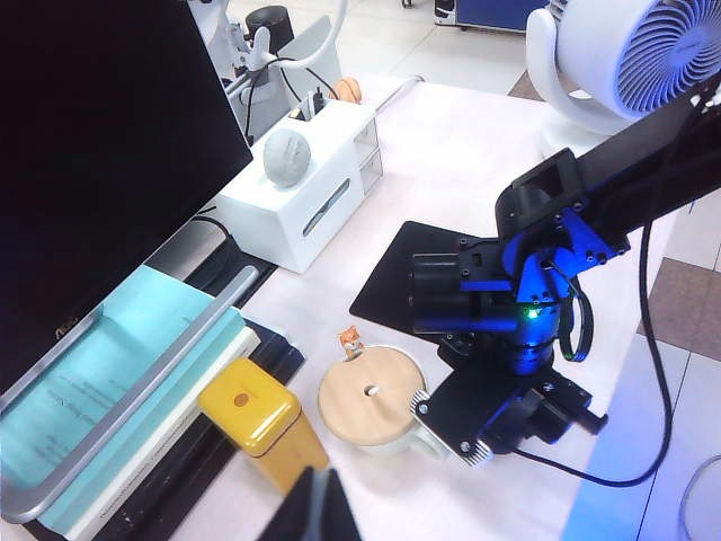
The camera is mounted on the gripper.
Which is at less depth: the spot at (228, 165) or the spot at (54, 301)?
=> In the depth comparison of the spot at (228, 165) and the spot at (54, 301), the closer one is the spot at (54, 301).
Which is at less depth: the spot at (85, 23) or the spot at (180, 264)?
=> In the depth comparison of the spot at (85, 23) and the spot at (180, 264), the closer one is the spot at (85, 23).
Which is at less depth: the spot at (416, 311) or the spot at (644, 407)?
=> In the depth comparison of the spot at (416, 311) and the spot at (644, 407), the closer one is the spot at (416, 311).
camera to the spot at (177, 42) distance pls
Answer in metres.
=> From where the picture was taken, the spot at (177, 42) is about 0.465 m away.
The spot at (85, 23) from the spot at (54, 301), distance, in metres?
=> The actual distance between the spot at (85, 23) and the spot at (54, 301) is close to 0.228 m.
